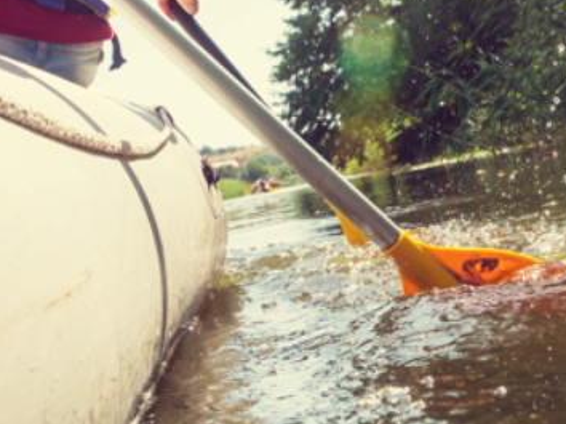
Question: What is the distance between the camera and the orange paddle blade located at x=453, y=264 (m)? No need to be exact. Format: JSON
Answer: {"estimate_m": 1.38}

